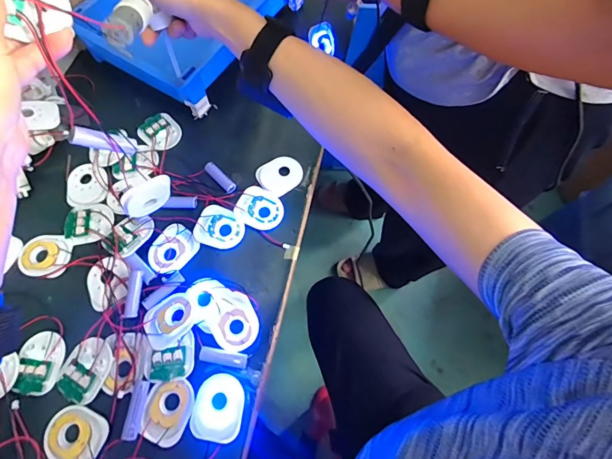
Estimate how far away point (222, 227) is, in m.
0.458
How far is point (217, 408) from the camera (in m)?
0.373
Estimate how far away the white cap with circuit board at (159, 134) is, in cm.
52.7
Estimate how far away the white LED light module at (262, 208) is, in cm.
47.4
